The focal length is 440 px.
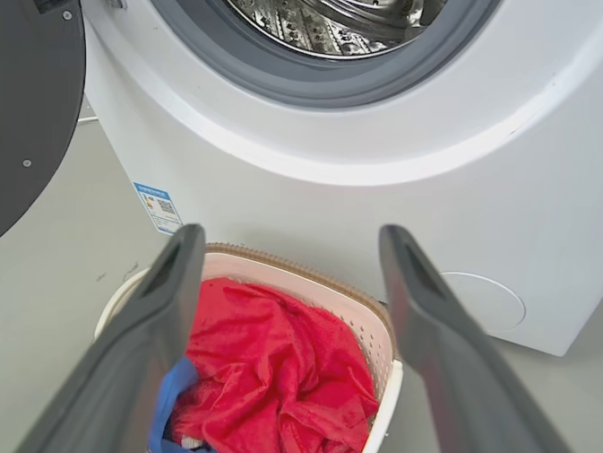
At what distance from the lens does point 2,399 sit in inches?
23.29

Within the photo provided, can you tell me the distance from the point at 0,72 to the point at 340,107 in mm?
304

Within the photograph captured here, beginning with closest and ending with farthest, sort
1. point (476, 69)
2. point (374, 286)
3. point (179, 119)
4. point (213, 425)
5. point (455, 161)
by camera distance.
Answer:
point (476, 69)
point (455, 161)
point (213, 425)
point (179, 119)
point (374, 286)

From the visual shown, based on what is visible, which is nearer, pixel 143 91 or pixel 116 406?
pixel 116 406

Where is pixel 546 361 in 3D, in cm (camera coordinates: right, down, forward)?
(29.6, 16.3, 54.9)

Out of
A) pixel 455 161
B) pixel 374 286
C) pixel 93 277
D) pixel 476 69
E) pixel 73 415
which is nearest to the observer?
pixel 73 415

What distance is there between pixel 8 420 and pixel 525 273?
65.6cm

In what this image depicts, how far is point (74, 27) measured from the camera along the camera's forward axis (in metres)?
0.404

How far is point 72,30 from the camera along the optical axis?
0.402 m

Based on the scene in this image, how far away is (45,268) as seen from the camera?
2.473ft

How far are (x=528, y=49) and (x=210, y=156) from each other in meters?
0.341

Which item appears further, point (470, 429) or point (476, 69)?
point (476, 69)

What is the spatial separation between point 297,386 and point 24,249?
0.621 m

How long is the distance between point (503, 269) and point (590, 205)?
114 millimetres

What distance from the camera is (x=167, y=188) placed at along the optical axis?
61.3cm

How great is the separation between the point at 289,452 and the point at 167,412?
12.8 centimetres

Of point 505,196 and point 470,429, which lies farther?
point 505,196

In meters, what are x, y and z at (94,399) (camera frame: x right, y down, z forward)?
(-0.031, 0.026, 0.066)

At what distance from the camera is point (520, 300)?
1.557ft

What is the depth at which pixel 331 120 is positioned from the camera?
425mm

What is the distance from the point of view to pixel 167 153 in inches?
21.77

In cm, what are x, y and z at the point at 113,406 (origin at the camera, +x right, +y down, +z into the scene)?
(-2.9, 2.7, 6.6)

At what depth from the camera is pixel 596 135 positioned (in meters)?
0.316
